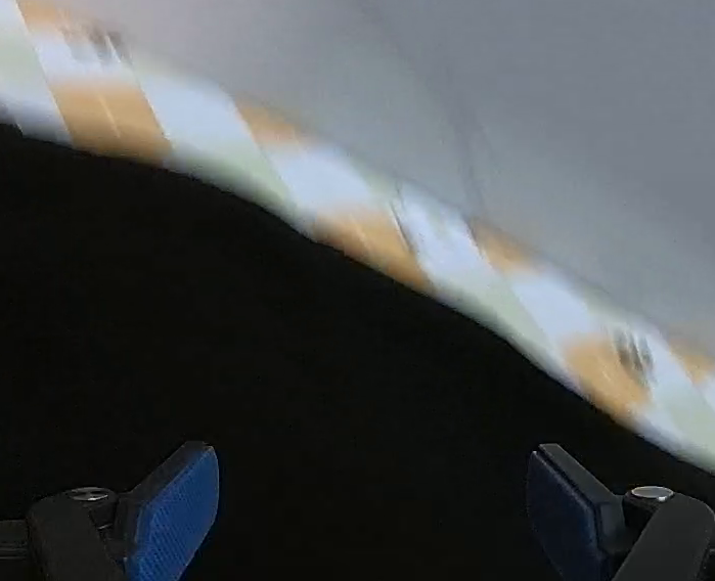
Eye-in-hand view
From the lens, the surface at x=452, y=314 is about forty centimetres away.
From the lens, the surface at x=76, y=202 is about thirty-four centimetres away.
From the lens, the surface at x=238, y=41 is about forty-one centimetres away.
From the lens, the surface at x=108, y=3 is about forty-two centimetres away.
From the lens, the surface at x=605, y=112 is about thirty-nine centimetres away.
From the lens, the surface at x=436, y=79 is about forty centimetres away.
